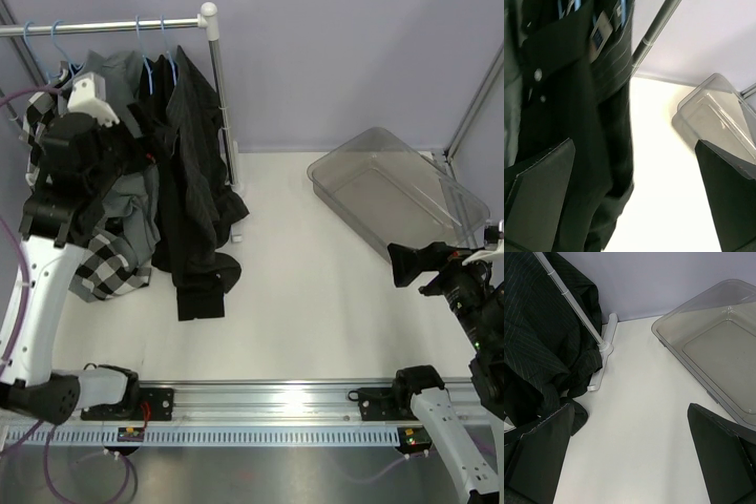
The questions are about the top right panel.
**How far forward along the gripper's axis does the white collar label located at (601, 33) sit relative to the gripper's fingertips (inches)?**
5.0in.

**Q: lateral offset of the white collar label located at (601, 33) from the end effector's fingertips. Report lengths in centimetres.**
Left: 3.6cm.

